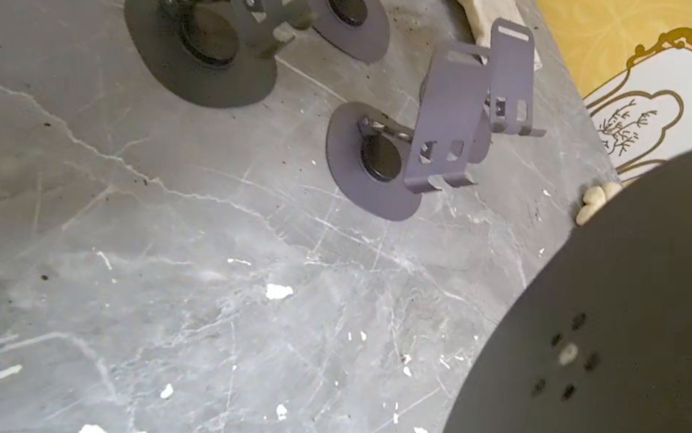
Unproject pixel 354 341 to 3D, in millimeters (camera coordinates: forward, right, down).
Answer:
(292, 7, 70)

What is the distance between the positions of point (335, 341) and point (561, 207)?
304 millimetres

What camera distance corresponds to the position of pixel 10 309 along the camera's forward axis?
0.215m

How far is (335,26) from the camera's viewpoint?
15.03 inches

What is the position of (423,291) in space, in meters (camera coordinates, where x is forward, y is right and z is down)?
(0.336, 0.055, 0.049)

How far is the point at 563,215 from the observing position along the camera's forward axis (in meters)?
0.472

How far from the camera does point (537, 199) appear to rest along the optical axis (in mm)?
456

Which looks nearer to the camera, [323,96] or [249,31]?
[249,31]

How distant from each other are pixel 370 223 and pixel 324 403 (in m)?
0.114

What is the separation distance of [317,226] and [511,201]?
0.678ft

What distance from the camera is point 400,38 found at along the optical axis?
425mm

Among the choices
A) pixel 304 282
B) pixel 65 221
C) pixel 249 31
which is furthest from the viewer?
pixel 304 282

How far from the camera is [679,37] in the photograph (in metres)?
0.552

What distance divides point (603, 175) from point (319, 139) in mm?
388

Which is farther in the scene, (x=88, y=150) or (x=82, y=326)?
(x=88, y=150)

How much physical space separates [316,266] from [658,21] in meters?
0.543

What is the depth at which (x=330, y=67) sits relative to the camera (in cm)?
36.5

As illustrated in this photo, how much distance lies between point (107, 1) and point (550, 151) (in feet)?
1.327

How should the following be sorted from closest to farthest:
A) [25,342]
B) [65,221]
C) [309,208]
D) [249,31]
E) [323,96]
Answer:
[25,342], [65,221], [249,31], [309,208], [323,96]

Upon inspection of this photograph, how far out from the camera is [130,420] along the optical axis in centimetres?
22.1

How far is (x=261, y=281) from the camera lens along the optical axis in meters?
0.275

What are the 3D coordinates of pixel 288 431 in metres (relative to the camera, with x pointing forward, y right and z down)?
(0.253, -0.027, 0.102)

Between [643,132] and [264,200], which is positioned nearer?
[264,200]
